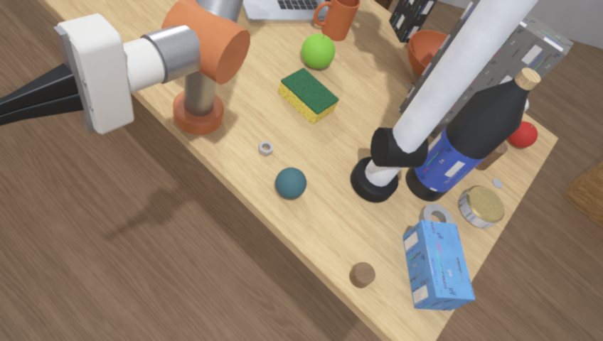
### Tell me how far into the scene the sponge at pixel x=308, y=95 sits, measured from the camera. Measure in millimetres.
825

### Can you tell if the mug at pixel x=337, y=18 is closer to the camera than point x=419, y=228? (Y/N)
N

### what is distance of the cylinder at pixel x=362, y=275 to the camera
Measure in millimetres.
648

### How far are the can at pixel x=481, y=207 and the sponge at pixel x=308, y=95 from each other? Measure in millimetres.
416

